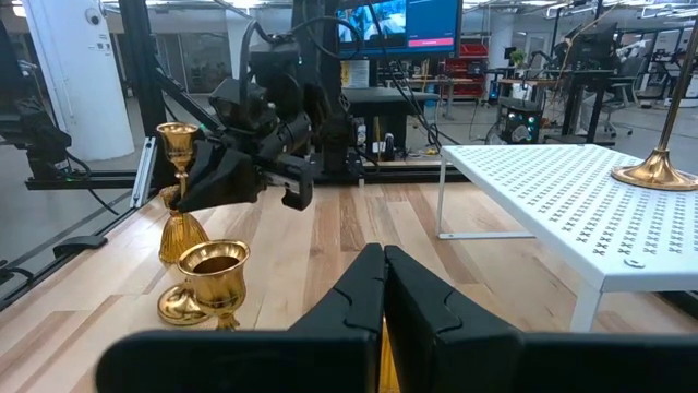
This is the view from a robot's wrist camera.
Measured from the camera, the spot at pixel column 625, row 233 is 233mm away.
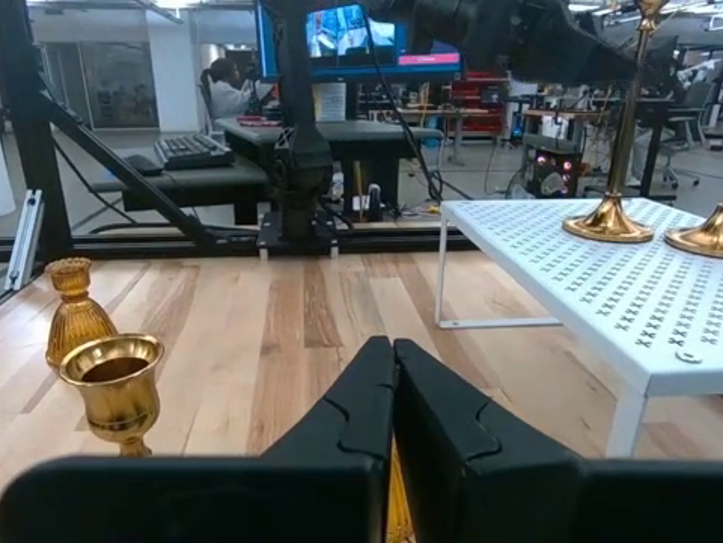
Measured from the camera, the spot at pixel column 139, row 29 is 3686mm away.
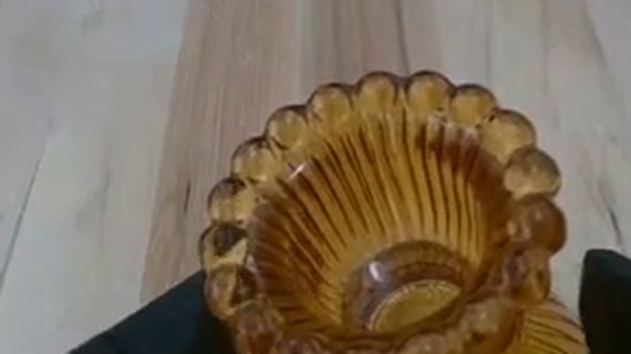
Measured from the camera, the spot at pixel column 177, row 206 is 200mm away.
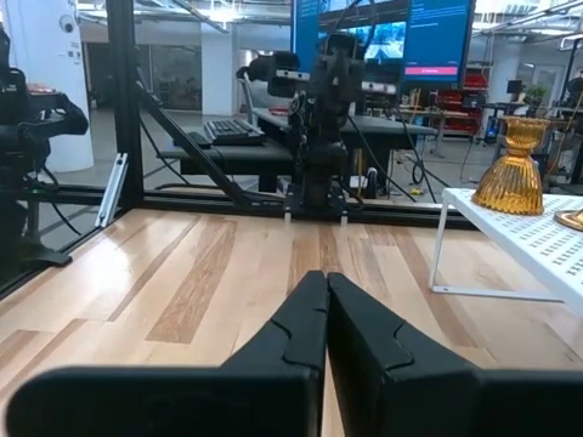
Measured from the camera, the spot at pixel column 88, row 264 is 526mm away.
